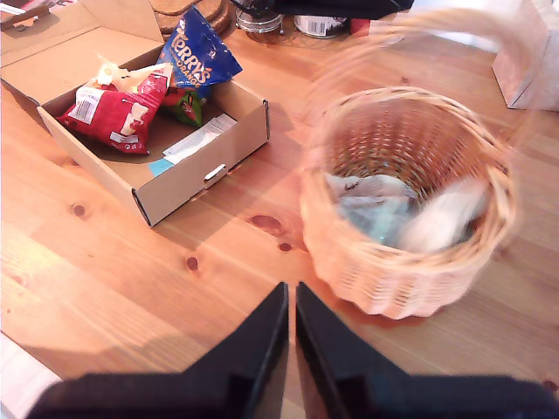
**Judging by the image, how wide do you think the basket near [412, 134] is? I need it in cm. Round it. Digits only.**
17

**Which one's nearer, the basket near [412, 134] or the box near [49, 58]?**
basket

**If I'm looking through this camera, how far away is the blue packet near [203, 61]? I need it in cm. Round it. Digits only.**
49

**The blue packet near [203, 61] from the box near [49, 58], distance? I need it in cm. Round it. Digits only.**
33

